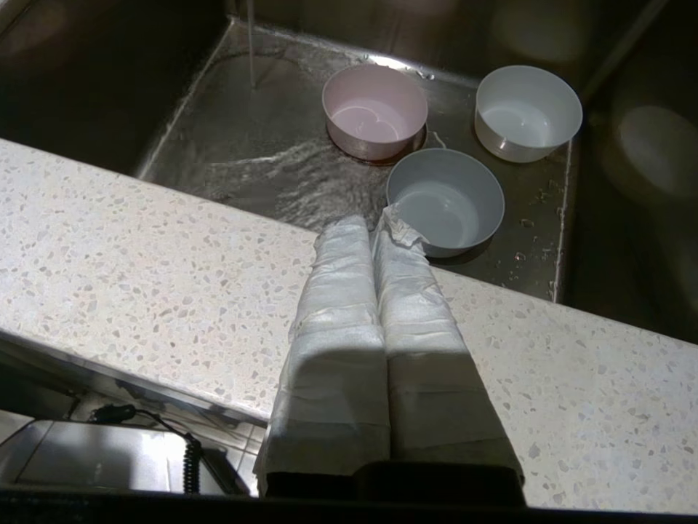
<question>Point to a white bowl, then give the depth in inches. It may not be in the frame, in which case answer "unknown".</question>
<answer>column 528, row 110, 22.2 inches</answer>
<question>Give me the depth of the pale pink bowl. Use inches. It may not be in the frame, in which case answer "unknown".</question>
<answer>About 22.2 inches</answer>
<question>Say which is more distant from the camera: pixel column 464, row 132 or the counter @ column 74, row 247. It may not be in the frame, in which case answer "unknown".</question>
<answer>Pixel column 464, row 132</answer>
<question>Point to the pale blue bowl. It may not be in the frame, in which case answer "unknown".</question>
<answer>column 446, row 200</answer>
